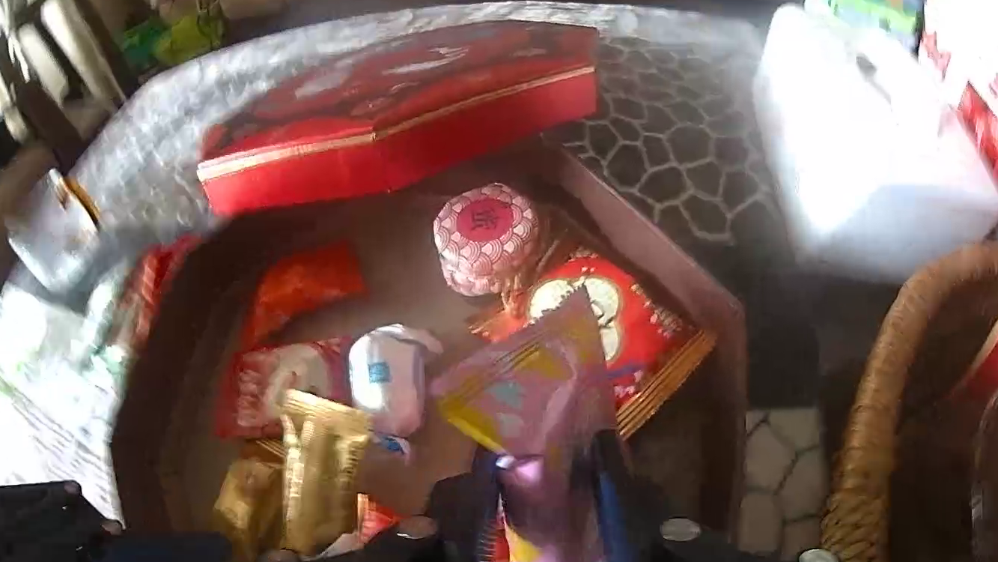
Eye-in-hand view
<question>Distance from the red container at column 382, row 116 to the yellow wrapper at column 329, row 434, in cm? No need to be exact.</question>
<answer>12 centimetres</answer>
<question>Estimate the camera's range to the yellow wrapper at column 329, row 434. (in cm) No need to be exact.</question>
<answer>16 centimetres</answer>
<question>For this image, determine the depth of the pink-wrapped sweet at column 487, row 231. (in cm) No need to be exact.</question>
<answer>19 centimetres</answer>
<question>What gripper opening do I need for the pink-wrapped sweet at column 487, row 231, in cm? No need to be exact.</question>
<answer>4 centimetres</answer>
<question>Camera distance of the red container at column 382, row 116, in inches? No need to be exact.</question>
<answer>6 inches</answer>
